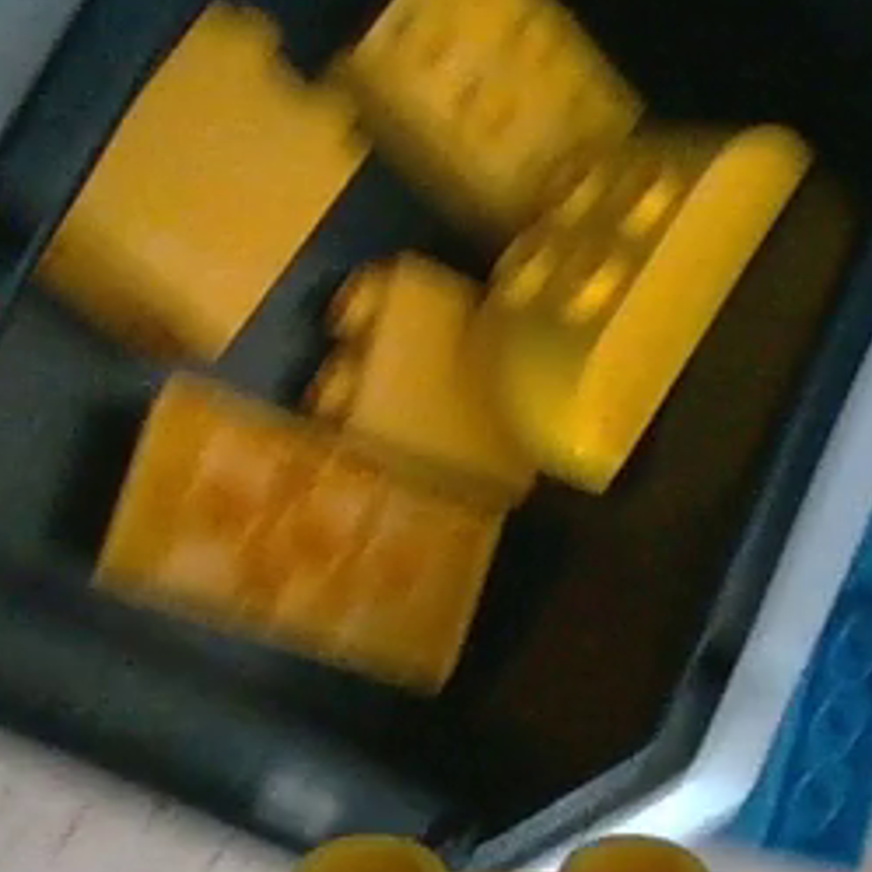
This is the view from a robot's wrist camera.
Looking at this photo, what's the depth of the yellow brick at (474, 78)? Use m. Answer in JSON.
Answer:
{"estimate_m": 0.233}
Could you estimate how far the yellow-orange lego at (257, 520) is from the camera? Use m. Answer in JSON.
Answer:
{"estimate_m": 0.221}
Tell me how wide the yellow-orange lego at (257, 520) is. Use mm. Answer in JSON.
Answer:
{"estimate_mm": 34}
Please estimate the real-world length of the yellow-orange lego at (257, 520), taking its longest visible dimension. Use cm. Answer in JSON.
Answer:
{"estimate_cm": 6.3}
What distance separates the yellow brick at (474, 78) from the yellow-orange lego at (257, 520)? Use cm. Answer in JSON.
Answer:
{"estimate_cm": 8.5}
